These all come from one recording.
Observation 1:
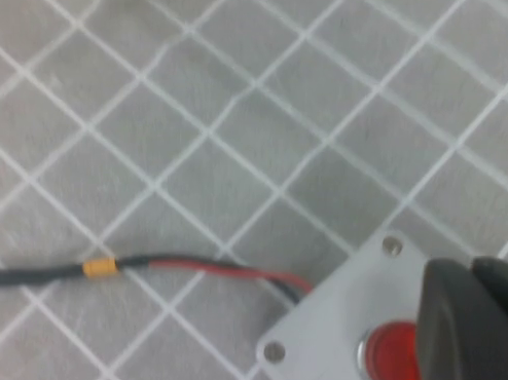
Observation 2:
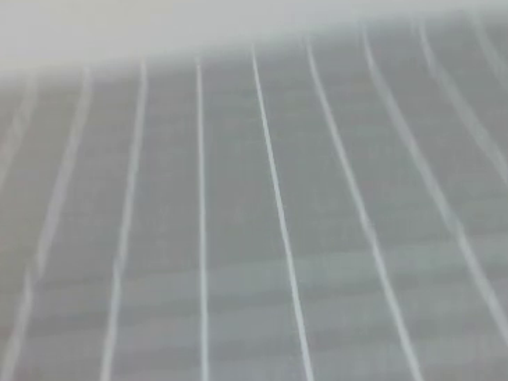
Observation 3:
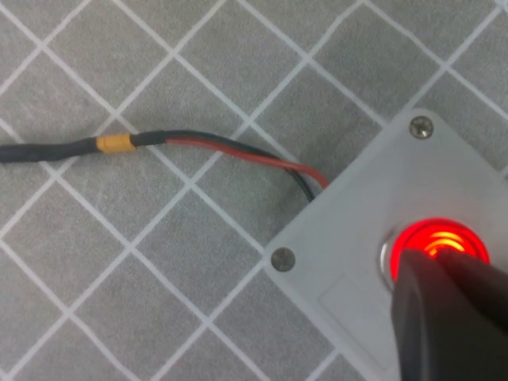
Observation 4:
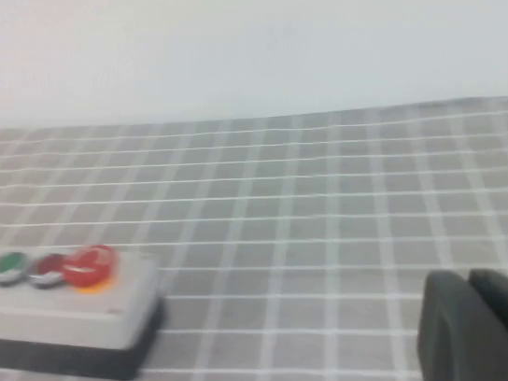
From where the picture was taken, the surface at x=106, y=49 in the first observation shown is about 320 millimeters away.
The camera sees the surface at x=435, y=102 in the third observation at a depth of 204 millimeters.
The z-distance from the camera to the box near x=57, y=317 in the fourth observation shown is 368 millimeters.
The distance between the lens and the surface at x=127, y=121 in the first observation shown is 308 millimeters.
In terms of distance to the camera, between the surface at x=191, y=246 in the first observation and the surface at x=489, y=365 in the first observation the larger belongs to the surface at x=191, y=246 in the first observation.
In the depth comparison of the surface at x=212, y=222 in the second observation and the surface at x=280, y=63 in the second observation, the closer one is the surface at x=212, y=222 in the second observation.
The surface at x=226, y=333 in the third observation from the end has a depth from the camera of 388 millimeters.
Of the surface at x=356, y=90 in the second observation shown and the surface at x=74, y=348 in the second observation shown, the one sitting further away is the surface at x=356, y=90 in the second observation shown.
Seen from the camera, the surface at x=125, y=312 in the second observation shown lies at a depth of 412 millimeters.
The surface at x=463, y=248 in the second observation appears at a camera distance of 432 millimeters.
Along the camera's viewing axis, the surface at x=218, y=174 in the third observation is 209 millimeters out.
